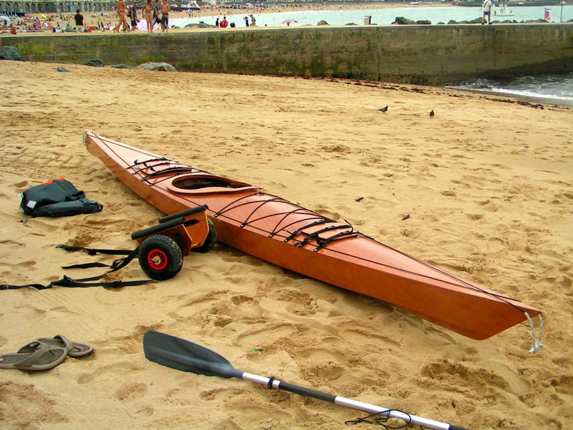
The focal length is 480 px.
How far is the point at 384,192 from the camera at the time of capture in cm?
472

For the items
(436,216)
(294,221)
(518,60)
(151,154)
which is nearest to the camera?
(294,221)

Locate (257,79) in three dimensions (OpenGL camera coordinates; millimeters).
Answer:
(-707, 3318, -11781)

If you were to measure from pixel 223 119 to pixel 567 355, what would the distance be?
5.80 meters

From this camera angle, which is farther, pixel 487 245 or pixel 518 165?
pixel 518 165

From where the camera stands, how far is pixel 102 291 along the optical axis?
303 centimetres

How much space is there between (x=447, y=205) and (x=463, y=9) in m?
86.8

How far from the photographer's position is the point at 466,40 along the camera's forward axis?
15.4 metres

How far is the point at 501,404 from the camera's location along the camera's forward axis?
2281 millimetres

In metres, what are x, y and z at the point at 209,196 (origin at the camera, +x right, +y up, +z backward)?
(-0.62, 0.15, -3.92)

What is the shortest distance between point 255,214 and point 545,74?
15744 mm

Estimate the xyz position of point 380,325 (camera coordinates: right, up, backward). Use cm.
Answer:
(55, -65, -283)

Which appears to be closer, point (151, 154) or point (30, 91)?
point (151, 154)

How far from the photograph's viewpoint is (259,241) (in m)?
3.45

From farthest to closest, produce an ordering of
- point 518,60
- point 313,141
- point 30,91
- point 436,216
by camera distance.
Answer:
1. point 518,60
2. point 30,91
3. point 313,141
4. point 436,216

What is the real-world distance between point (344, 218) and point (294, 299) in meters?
1.29

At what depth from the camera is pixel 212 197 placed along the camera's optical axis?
3906mm

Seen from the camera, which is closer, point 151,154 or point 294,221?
point 294,221

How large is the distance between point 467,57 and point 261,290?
1478cm

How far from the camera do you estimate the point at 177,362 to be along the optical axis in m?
2.39

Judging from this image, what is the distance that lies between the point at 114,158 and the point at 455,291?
11.9 feet

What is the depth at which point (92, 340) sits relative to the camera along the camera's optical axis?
255 cm

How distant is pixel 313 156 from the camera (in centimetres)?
574
